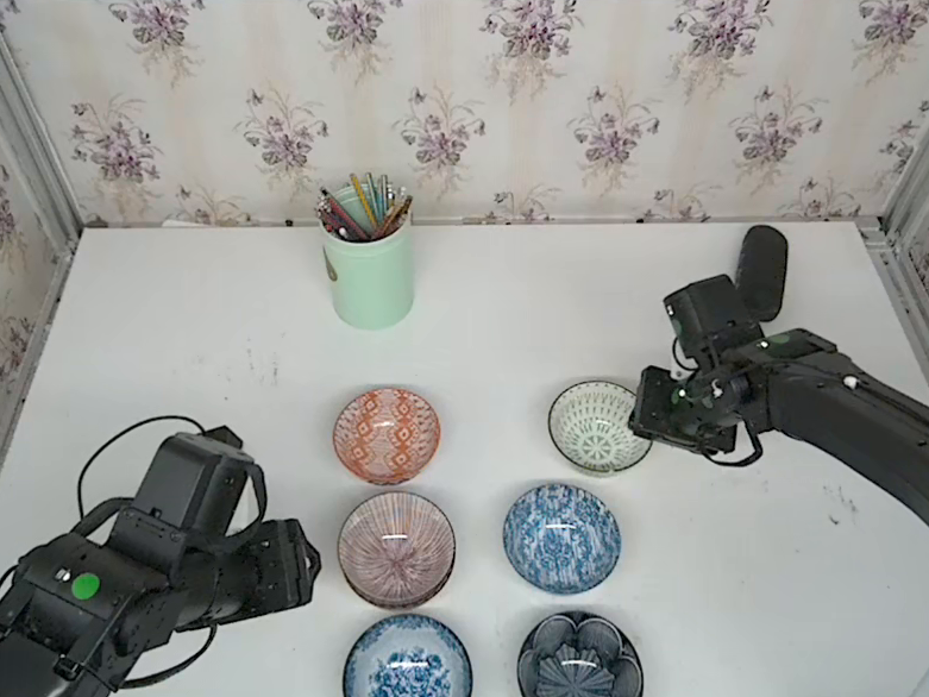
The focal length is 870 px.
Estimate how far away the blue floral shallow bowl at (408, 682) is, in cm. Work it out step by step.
Physical size ≈ 12.6 cm
Edge pixels: (340, 682), (476, 682)
Apparent size = 476 - 340 = 136 px
Depth = focal length · physical size / apparent size = 870 · 12.6 / 136 = 80.6 cm
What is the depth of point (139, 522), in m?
0.552
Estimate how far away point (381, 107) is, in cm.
113.8
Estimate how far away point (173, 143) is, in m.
1.171
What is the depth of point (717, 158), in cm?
120.6
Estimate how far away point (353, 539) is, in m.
0.868
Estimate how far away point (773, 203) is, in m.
1.267
